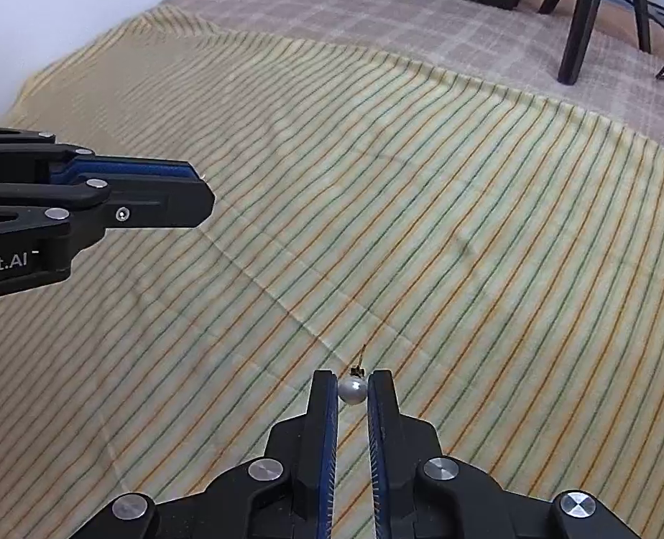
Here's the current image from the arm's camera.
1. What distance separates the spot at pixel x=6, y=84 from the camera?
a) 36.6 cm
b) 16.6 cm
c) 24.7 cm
a
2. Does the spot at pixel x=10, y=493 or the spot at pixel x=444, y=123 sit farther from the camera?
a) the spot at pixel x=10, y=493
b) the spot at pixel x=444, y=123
b
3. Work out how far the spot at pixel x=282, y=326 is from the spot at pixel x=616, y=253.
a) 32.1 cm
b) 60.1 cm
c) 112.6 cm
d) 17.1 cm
d
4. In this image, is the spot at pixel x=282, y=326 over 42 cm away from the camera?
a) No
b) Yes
a
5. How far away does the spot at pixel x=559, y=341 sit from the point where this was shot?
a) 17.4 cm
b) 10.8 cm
a
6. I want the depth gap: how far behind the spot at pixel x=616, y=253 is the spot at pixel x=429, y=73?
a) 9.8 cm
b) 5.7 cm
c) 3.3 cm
a
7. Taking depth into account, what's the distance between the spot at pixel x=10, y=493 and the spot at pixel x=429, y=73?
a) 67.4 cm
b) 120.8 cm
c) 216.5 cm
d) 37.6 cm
d
